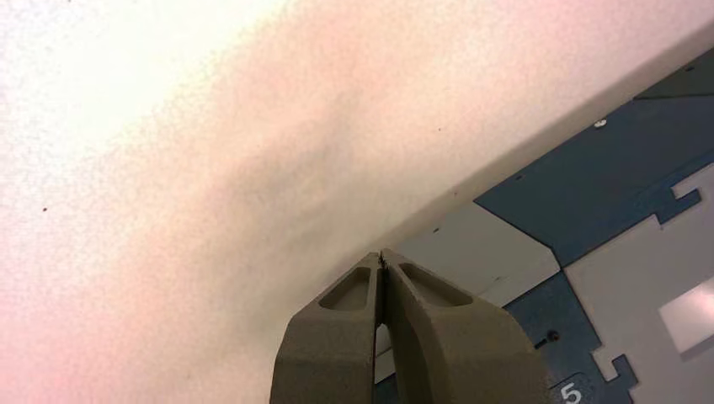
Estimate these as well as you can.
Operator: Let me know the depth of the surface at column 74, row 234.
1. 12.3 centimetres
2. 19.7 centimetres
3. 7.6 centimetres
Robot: 2
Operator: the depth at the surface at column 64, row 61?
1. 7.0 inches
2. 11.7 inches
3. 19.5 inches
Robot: 1
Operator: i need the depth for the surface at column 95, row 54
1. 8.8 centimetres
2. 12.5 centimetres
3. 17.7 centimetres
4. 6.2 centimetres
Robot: 3
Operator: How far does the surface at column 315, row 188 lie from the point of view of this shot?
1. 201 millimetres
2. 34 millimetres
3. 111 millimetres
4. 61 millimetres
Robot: 1
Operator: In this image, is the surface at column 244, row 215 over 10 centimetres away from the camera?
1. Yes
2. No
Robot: 1
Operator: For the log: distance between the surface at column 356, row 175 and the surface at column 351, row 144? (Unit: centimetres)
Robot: 1.7 centimetres.
